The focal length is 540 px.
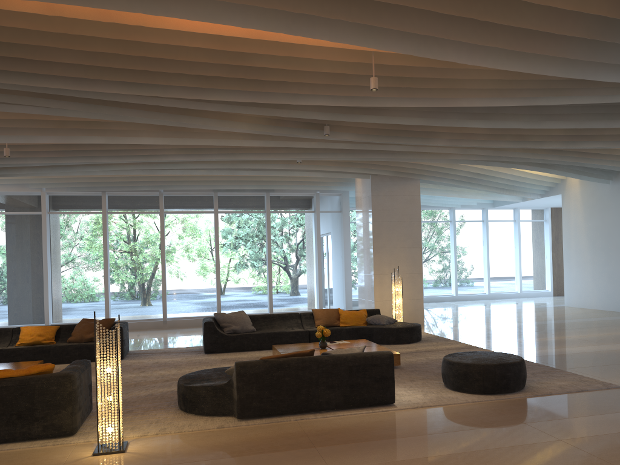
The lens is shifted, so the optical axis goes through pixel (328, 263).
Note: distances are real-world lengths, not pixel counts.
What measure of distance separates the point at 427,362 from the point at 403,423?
10.1ft

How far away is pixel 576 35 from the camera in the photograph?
519cm

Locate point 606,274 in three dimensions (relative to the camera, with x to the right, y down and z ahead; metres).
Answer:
(7.79, 0.31, 15.05)

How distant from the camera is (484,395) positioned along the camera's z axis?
6005 mm

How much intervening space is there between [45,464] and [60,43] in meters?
3.94

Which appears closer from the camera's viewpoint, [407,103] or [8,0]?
[8,0]

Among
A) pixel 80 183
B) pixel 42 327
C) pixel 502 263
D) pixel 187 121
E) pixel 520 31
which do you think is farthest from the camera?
pixel 502 263

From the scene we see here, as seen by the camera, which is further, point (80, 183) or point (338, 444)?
point (80, 183)

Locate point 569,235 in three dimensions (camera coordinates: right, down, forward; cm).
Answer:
(739, -85, 1648)

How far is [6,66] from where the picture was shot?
541 cm

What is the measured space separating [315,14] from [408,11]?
0.92 metres

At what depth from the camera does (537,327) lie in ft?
38.7

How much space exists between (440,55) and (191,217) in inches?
400

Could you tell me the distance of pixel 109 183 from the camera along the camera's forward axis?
13.1 meters

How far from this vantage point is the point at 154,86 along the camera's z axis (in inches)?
240

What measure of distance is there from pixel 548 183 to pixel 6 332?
1492 cm

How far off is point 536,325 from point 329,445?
9.01m

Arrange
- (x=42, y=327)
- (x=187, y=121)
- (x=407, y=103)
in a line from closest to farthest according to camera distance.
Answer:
(x=407, y=103), (x=187, y=121), (x=42, y=327)

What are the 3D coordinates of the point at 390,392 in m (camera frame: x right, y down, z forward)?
(0.65, 1.35, 5.66)

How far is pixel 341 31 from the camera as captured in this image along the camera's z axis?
4.78 meters

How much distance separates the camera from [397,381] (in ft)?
22.4

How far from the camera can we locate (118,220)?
13745 millimetres

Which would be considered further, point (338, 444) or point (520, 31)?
point (520, 31)
